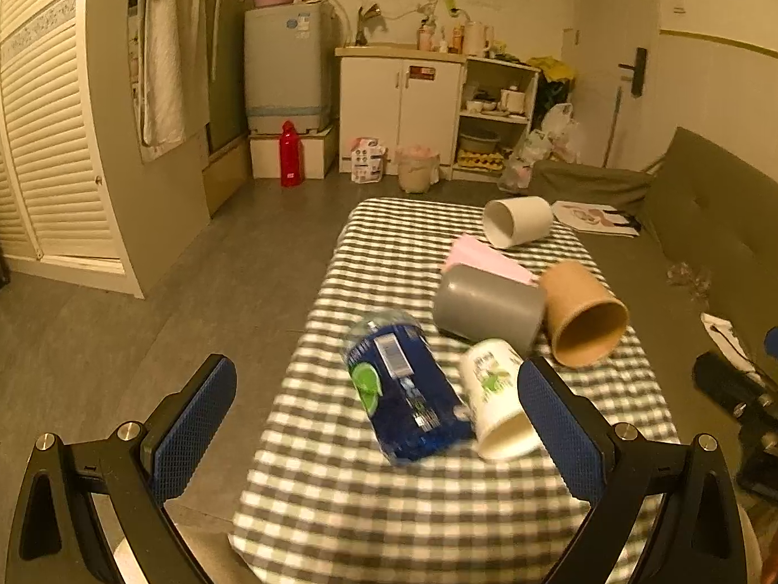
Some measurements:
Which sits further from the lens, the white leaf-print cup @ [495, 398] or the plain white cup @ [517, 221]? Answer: My answer is the plain white cup.
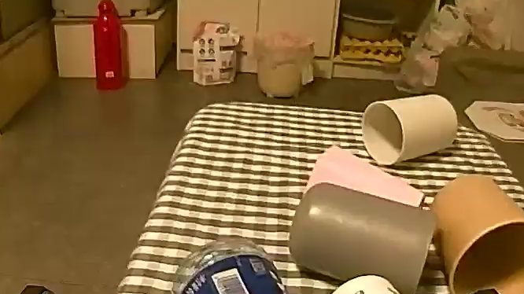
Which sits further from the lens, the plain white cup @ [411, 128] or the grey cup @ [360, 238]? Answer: My answer is the plain white cup.
